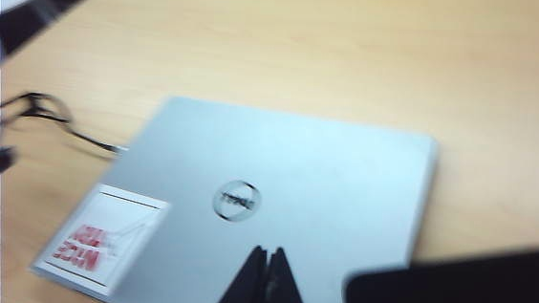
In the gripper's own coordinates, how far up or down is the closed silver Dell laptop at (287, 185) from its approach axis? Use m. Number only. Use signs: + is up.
-0.20
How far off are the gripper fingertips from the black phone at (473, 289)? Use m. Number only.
0.28
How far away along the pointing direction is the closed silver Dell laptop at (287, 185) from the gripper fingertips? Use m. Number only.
0.24
